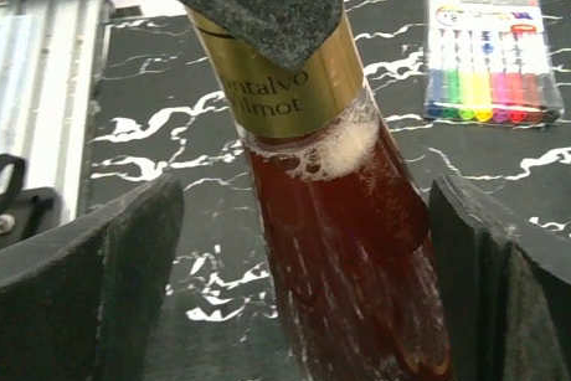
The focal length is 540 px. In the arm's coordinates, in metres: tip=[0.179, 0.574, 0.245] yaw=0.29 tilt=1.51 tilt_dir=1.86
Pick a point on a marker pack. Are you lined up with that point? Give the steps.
Marker pack: at (490, 57)
Spot straight below the gripper: (334, 368)
Offset right in the picture ≈ 0.132 m
Offset up in the picture ≈ 0.229 m
Picture right, in the arm's axes = (cos(yaw), sin(yaw)) = (cos(0.29), sin(0.29)) = (0.958, 0.286)
Picture up, in the arm's axes = (-sin(yaw), cos(yaw)) = (-0.286, 0.958)
Move = offset right × picture right + offset up × picture up = 0.132 × (0.958, 0.286) + 0.229 × (-0.286, 0.958) = (0.061, 0.257) m
Target = tip + move = (0.179, 0.574) + (0.061, 0.257) = (0.240, 0.831) m
Length of the move = √(0.061² + 0.257²) = 0.264 m
Lined up (within 0.02 m)? 0.264 ≥ 0.02, so no
